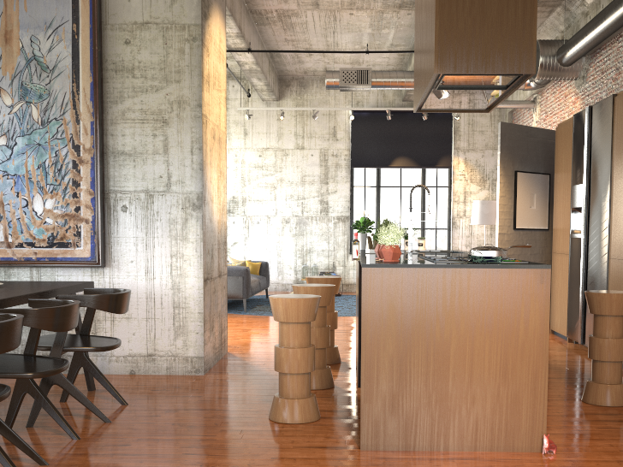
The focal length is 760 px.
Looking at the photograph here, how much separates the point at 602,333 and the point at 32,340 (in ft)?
15.0

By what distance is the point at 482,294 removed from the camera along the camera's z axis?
4.97 m

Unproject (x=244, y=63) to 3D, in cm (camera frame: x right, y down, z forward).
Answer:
(-127, -322, 1476)

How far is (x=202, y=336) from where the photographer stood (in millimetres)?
7713

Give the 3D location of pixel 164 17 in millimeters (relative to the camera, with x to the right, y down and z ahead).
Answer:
(-1447, -2127, 7731)

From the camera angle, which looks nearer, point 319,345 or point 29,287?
point 29,287

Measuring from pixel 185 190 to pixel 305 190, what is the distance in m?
11.2

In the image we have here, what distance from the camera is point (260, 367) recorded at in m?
8.17

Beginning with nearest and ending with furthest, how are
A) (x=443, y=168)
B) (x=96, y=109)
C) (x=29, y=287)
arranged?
(x=29, y=287), (x=96, y=109), (x=443, y=168)

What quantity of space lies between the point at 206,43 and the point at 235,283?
6.53 metres

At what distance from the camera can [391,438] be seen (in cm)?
500

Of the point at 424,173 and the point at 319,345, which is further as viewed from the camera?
the point at 424,173

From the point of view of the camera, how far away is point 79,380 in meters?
7.45

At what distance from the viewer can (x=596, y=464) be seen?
4.69 m

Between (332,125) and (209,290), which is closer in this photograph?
(209,290)

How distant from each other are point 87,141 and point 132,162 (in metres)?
0.47

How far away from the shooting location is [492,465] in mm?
4660

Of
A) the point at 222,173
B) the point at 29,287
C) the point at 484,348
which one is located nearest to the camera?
the point at 484,348

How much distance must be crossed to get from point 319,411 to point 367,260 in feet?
4.60

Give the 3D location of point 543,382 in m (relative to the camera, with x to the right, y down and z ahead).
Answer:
(1.55, 0.99, 4.95)

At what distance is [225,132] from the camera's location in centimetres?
913

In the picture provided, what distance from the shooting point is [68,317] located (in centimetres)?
493

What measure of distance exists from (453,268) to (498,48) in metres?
1.46
